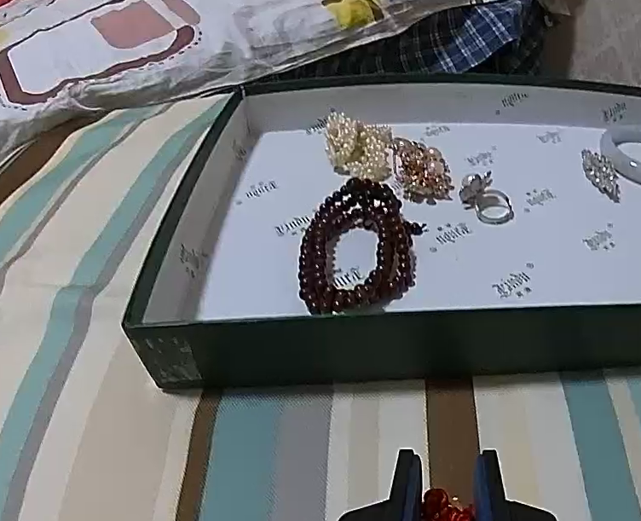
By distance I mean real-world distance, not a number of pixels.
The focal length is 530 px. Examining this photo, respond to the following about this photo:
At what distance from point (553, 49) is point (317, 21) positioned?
1.809 ft

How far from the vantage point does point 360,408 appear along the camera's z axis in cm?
17.4

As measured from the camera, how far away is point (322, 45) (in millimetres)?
642

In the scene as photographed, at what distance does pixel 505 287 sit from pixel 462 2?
69.1 centimetres

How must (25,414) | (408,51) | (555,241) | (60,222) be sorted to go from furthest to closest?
(408,51) > (60,222) > (555,241) > (25,414)

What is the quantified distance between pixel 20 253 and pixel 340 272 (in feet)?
0.644

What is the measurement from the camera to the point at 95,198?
312 millimetres

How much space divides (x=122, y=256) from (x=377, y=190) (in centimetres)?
13.3

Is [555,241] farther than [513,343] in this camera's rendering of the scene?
Yes

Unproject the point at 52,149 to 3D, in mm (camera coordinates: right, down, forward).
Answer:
(-234, -100, 404)

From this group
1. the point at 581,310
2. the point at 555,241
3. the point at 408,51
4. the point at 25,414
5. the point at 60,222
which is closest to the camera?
the point at 581,310

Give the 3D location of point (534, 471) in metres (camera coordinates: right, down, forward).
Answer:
(0.066, 0.066, 0.146)

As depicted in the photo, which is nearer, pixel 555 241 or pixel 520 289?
pixel 520 289

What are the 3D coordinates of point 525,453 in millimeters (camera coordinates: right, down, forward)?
(65, 62, 151)

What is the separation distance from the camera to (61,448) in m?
0.175

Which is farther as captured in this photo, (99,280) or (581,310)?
(99,280)

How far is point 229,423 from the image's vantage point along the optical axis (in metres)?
0.176

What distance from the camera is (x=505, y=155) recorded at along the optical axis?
29.4 centimetres

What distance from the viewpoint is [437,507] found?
0.106m

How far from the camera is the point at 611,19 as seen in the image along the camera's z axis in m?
0.786

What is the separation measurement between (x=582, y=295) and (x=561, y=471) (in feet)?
0.283

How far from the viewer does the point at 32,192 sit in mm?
342
